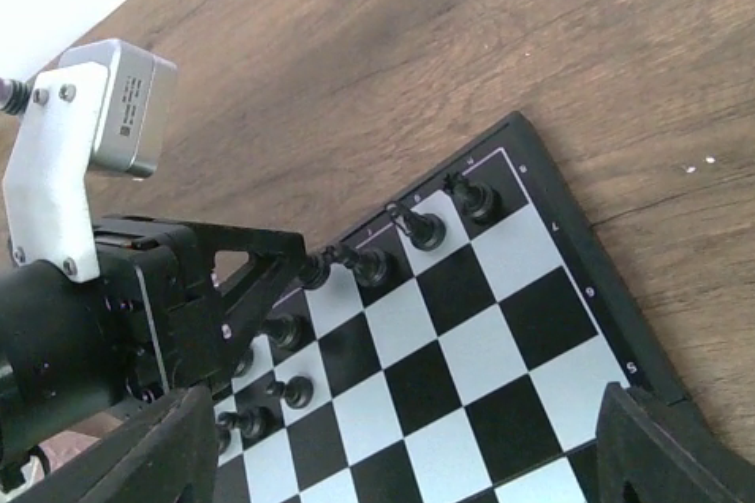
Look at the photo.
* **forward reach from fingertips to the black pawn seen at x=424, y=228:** 17.6 centimetres.
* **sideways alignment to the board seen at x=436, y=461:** Right: 1.3 centimetres.
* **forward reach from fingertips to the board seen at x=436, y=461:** 11.2 centimetres.
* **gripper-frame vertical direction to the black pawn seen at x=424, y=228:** Down.
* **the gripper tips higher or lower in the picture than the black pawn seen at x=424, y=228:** Lower.
